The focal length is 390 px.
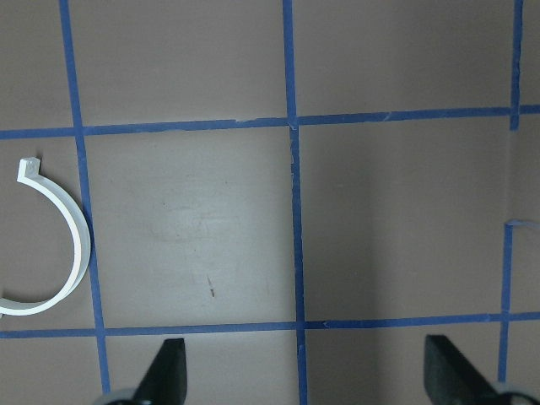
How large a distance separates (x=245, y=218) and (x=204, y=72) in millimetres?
167

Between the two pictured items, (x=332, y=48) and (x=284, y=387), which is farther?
(x=284, y=387)

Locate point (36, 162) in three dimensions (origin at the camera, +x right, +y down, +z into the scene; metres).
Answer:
(-0.263, -0.047, 0.437)

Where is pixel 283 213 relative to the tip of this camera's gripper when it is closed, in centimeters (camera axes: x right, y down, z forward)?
(0.0, -4.6, 28.7)

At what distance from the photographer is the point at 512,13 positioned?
411 mm

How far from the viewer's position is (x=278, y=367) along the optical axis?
475 mm

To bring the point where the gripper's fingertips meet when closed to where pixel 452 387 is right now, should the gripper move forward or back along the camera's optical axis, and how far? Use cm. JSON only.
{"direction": "back", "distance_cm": 3.8}

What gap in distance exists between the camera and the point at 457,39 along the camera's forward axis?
0.416 m

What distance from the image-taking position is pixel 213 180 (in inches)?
17.43

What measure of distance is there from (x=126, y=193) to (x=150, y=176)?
0.035 m

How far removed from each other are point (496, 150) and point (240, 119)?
28.6cm

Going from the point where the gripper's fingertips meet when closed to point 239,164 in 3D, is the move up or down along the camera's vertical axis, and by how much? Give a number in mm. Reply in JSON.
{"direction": "up", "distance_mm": 102}

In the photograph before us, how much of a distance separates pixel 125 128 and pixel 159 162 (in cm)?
5.2

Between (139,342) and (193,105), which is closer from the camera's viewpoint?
(193,105)

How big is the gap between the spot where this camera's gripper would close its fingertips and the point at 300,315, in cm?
31.4

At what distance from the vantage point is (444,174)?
1.434ft

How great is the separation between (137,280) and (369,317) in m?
0.278

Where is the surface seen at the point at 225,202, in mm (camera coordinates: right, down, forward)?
(-53, -2, 446)

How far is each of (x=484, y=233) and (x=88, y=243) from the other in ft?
1.483

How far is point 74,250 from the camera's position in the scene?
0.430 metres

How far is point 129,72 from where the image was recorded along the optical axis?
1.401 ft

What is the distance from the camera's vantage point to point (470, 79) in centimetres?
42.2

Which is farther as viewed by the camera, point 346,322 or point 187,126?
point 346,322

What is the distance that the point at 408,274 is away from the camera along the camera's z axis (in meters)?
0.455

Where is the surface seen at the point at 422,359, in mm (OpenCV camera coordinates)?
(181, 187, 471)
